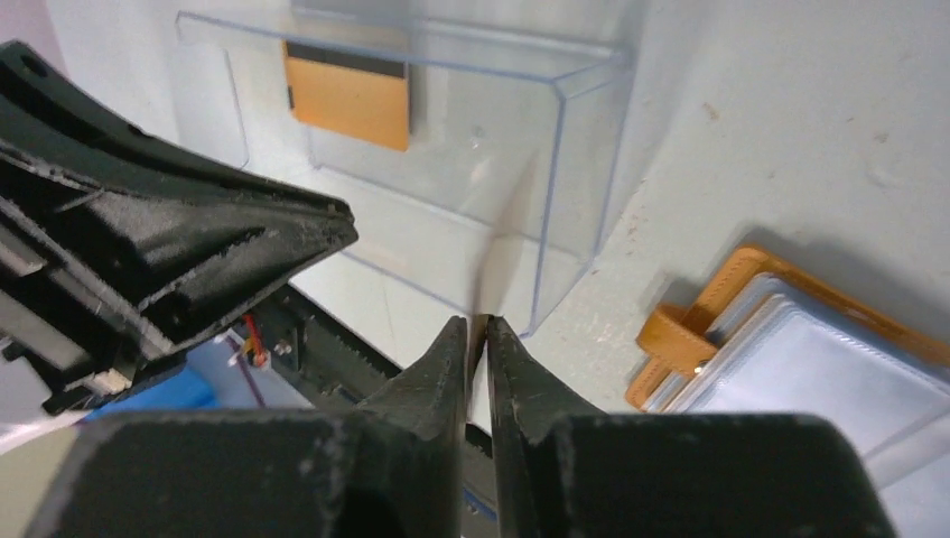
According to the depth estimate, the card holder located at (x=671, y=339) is 8 in from the camera.
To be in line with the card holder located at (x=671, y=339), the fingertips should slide 3 in right.
